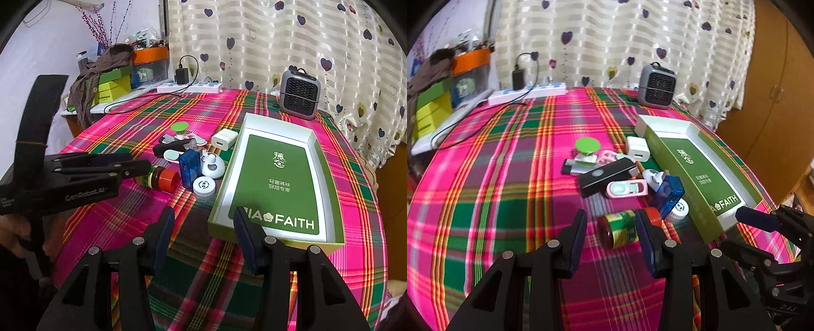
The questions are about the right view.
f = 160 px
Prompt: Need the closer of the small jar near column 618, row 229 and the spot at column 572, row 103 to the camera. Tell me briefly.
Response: The small jar near column 618, row 229 sits closer.

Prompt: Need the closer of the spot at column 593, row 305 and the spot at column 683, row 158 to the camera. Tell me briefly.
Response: The spot at column 593, row 305 sits closer.

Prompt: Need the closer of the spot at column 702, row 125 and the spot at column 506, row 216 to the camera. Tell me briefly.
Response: The spot at column 506, row 216 sits closer.

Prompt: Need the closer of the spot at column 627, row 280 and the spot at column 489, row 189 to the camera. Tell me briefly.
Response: The spot at column 627, row 280 sits closer.

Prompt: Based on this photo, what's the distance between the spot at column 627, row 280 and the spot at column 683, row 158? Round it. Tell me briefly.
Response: Somewhere around 0.22 m.

